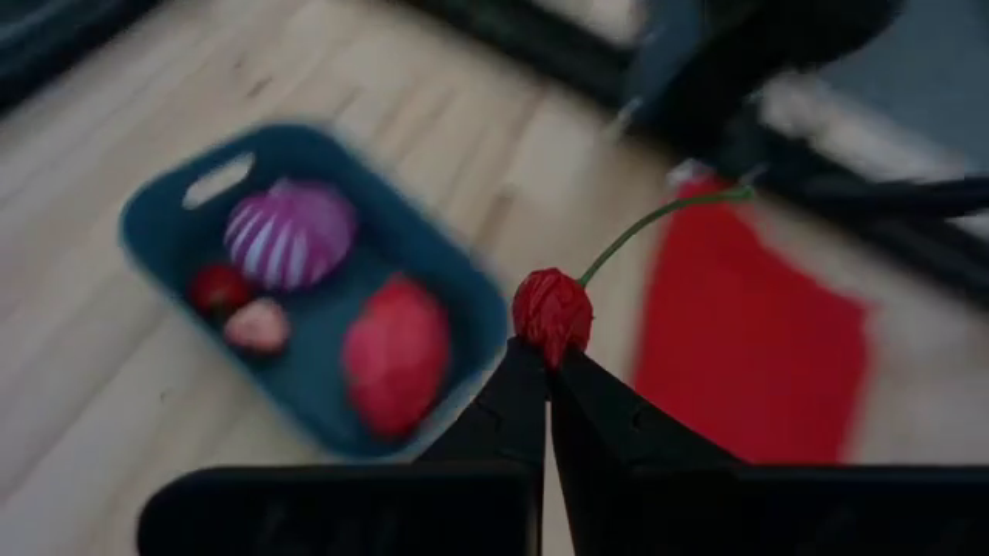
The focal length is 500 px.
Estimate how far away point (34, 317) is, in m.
0.225
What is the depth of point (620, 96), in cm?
39.4
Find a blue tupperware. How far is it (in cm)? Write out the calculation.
Location: (319, 340)
Opposite edges: (239, 364), (401, 196)
Span in pixels = √((401 - 239)² + (364 - 196)²) = 233 px
Actual span ≈ 11.2 cm
Depth = focal length × actual span / span in pixels = 500 × 11.2 / 233 = 24.0 cm
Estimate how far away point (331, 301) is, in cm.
26.5
